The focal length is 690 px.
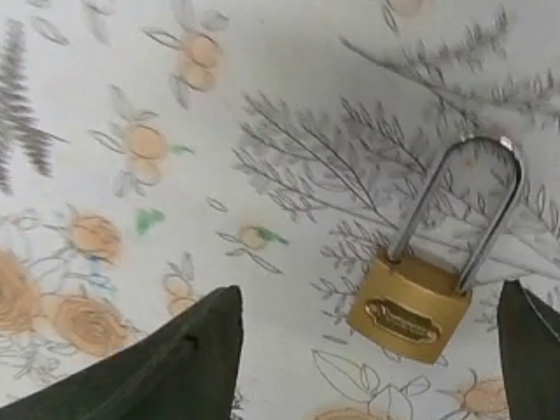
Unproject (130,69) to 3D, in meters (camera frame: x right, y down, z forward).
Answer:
(-0.042, -0.040, 0.204)

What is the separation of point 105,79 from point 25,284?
0.303 ft

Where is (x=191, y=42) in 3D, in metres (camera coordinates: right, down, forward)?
(-0.024, -0.046, 0.193)

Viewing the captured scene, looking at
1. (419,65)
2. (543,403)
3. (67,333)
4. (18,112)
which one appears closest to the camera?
(543,403)

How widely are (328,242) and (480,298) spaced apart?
48 mm

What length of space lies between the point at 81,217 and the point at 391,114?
113 millimetres

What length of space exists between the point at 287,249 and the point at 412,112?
6.0 centimetres

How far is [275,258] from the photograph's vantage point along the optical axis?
0.708ft

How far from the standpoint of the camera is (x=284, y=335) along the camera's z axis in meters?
0.229

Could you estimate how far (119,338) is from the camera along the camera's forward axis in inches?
10.12

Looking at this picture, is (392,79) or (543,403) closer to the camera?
(543,403)

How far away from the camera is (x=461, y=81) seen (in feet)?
0.558

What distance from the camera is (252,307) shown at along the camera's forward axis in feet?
0.749

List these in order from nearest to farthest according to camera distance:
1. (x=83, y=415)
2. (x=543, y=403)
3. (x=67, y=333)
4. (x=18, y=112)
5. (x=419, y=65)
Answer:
1. (x=83, y=415)
2. (x=543, y=403)
3. (x=419, y=65)
4. (x=18, y=112)
5. (x=67, y=333)

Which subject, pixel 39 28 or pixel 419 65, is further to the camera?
pixel 39 28

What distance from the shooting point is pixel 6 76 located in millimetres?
221

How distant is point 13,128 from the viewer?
0.754 feet

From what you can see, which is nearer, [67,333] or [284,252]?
[284,252]

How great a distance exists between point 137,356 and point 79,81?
0.127 meters

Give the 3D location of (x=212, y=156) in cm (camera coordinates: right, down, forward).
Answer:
(-1.9, -1.6, 20.7)

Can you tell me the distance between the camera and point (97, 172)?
22.6cm

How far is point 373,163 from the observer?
0.189 m

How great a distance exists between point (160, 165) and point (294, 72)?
2.16 inches
